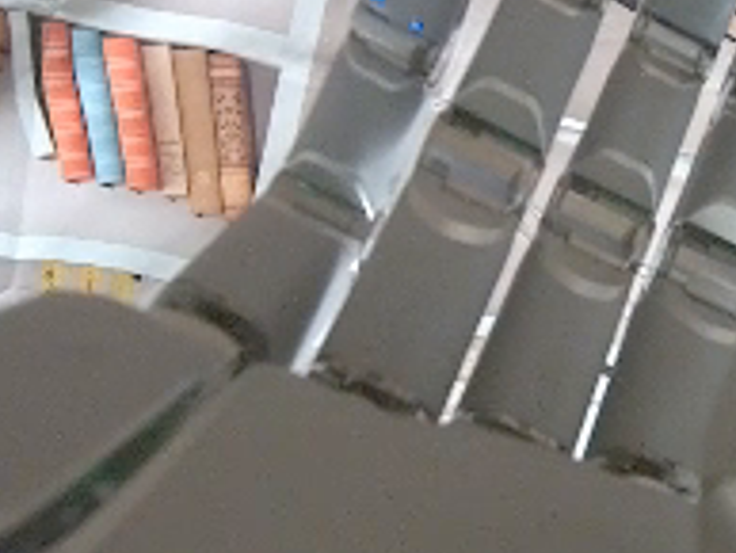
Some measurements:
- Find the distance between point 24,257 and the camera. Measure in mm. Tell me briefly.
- Relative to the camera, point 24,257 sits at a depth of 652 mm.
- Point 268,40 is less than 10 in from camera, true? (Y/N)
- N
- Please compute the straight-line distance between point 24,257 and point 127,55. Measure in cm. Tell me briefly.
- In the real scene, point 24,257 and point 127,55 are separated by 14.9 cm, point to point.
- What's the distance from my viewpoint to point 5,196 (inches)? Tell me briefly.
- Point 5,196 sits 25.0 in from the camera.
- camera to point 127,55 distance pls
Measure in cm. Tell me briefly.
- The distance between the lens and point 127,55 is 59.7 cm.
